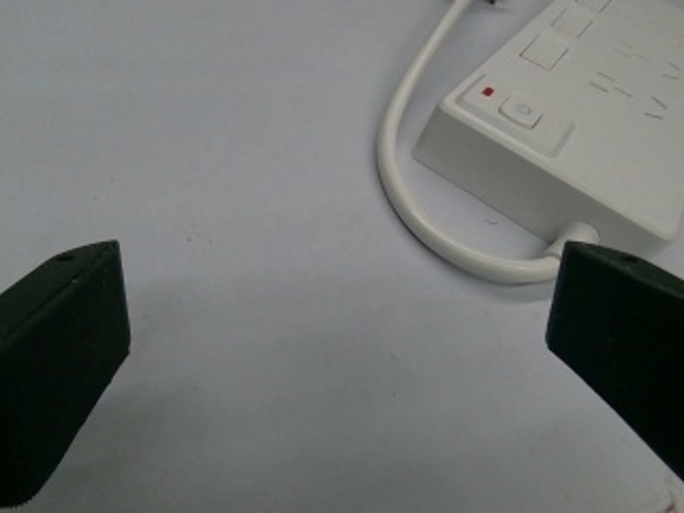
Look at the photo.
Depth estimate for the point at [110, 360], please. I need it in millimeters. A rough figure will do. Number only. 81
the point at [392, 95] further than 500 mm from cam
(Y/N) N
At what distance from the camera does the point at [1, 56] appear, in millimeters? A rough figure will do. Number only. 161
